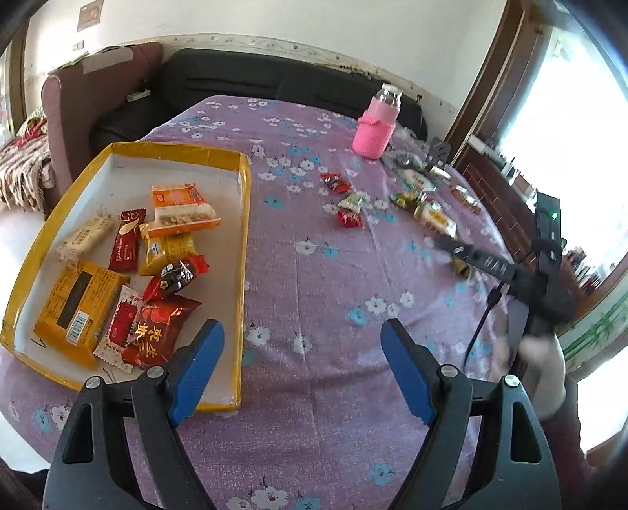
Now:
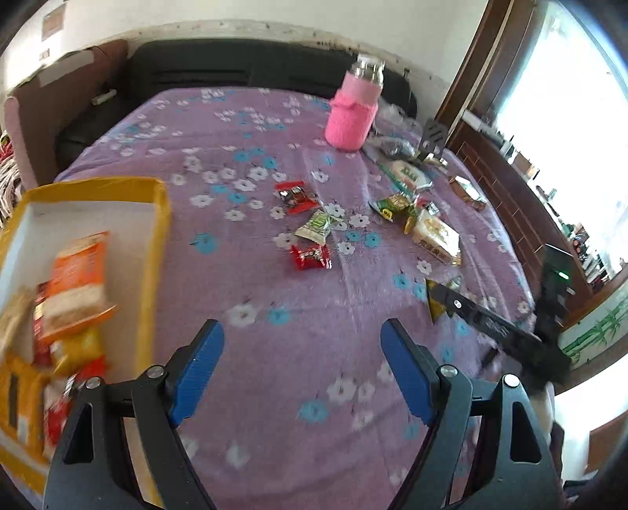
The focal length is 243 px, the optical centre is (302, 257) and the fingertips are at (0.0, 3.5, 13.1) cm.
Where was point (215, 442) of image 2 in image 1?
[284, 332]
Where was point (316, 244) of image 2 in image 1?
[353, 212]
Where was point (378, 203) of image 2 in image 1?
[395, 195]
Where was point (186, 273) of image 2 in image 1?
[263, 218]
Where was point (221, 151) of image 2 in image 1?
[279, 145]
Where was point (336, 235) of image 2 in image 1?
[366, 211]
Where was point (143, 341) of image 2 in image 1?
[243, 247]
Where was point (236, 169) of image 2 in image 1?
[291, 159]
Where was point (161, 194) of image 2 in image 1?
[246, 163]
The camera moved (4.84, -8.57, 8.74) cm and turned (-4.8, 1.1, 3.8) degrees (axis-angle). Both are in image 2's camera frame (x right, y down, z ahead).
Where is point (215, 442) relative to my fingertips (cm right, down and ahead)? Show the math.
Same point in image 1: (284, 332)
Lens distortion: too large to triangulate
Depth ≈ 13.2 cm
Right of the camera ≈ -6.5 cm
Down from the camera ≈ 13.7 cm
Offset = (right, down, depth) − fingertips = (-6.5, 13.7, 13.2) − (0.0, 3.5, 13.1) = (-6.5, 10.2, 0.1) cm
Between the fingers? no
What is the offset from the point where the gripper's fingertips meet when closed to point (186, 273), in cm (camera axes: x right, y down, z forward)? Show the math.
Same point in image 1: (263, 218)
Lens distortion: small
Without the rotation = (263, 218) rotated by (4.8, -1.1, -3.8) degrees = (254, 200)
Disparity in y = 200 − 273 = -73 px
Pixels from centre = 200 − 257 = -57 px
Depth = (focal length × move down − pixels from centre × move ahead) ÷ disparity = (243 × (-8.57) − (-57) × 8.74) ÷ (-73) = (-2082.51 − (-498.18)) ÷ (-73) = -1584.33 ÷ (-73) = 21.7 cm
Right of the camera ≈ -11.3 cm
Down from the camera ≈ 1.6 cm
Offset = (right, down, depth) − fingertips = (-11.3, 1.6, 21.7) − (0.0, 3.5, 13.1) = (-11.3, -1.9, 8.6) cm
Between the fingers? no
